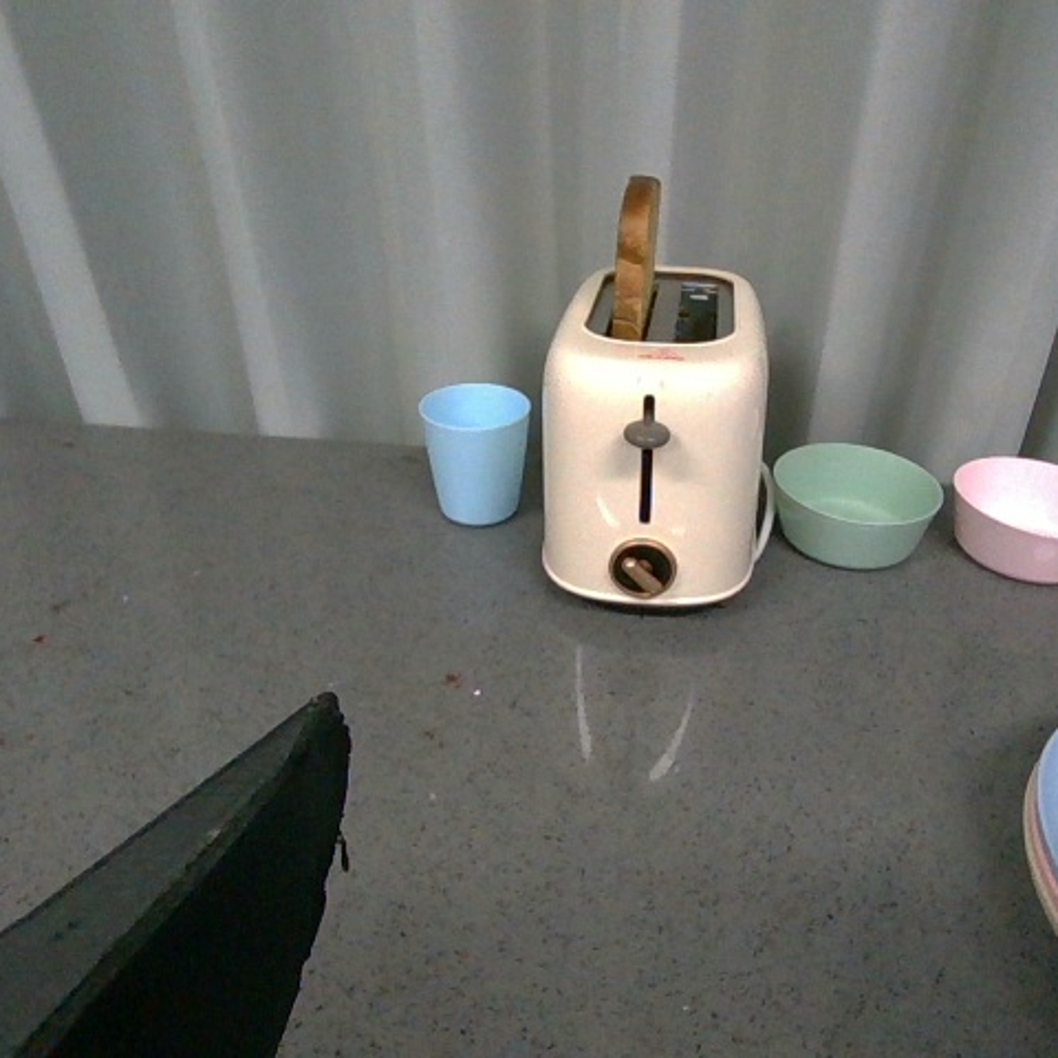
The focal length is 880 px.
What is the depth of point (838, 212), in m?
0.63
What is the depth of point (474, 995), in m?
0.34
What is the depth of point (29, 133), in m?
0.63
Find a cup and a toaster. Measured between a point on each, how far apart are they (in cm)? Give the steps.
Cup: pixel (479, 468), depth ≈ 61.2 cm
Toaster: pixel (660, 519), depth ≈ 50.3 cm
Offset in the image plane ≈ 12.7 cm
Depth offset = 61.2 - 50.3 = 10.9 cm
Straight-line distance = √(offset in the image plane² + depth offset²) = √(12.7² + 10.9²) = 16.7 cm
